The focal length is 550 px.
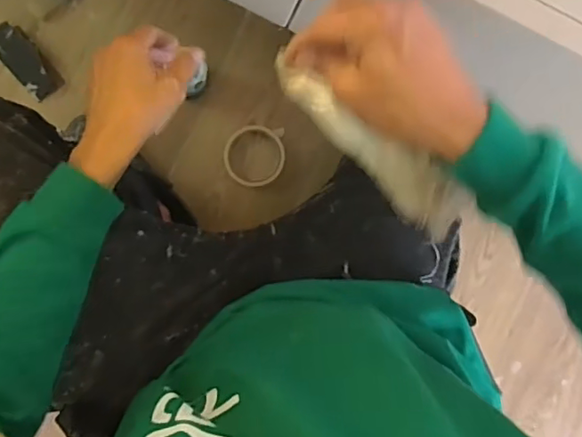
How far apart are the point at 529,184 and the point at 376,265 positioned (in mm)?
319

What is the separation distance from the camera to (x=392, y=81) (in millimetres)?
318

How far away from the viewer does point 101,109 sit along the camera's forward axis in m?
0.420

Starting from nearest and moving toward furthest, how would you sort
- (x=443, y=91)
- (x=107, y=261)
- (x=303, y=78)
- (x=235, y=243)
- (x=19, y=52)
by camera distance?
(x=443, y=91), (x=303, y=78), (x=107, y=261), (x=235, y=243), (x=19, y=52)

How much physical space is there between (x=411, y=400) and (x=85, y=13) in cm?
73.4

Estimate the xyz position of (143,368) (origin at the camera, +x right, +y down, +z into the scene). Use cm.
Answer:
(-13.1, 13.0, 49.8)

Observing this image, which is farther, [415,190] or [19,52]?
[19,52]

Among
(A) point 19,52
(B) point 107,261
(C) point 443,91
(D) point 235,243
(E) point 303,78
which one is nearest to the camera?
(C) point 443,91

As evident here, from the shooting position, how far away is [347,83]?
0.337 metres

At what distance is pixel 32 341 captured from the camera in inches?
15.22

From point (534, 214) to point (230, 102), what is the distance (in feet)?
1.953

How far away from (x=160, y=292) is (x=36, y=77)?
472 millimetres

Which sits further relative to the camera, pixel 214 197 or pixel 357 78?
pixel 214 197

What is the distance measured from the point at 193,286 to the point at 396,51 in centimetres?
31.2

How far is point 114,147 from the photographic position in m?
0.424

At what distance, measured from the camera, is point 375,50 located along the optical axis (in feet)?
1.049

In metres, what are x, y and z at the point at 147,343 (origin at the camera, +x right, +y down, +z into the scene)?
(-0.128, 0.109, 0.498)

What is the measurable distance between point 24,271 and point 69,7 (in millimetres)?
569

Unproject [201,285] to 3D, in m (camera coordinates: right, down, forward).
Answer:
(-0.087, 0.063, 0.539)

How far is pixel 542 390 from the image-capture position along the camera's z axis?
0.944m

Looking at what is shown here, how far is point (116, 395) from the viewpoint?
488 millimetres

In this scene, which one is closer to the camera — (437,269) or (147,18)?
(437,269)

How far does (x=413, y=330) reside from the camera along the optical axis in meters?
0.524
